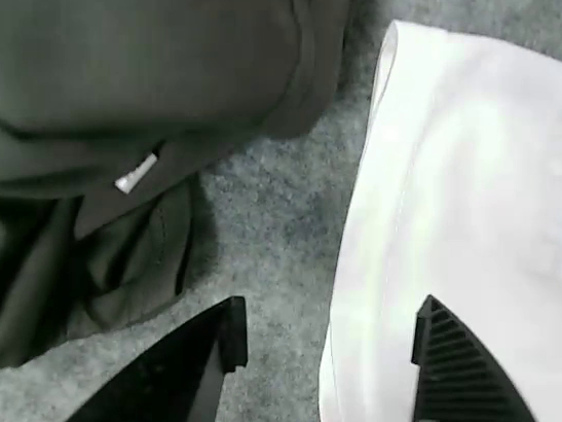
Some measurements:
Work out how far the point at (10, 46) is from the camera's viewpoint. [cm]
7.6
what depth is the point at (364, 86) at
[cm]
16.2
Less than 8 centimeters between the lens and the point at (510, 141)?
No
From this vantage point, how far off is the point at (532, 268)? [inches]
6.8
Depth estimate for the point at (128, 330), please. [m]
0.168
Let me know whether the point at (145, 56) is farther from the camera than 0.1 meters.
No
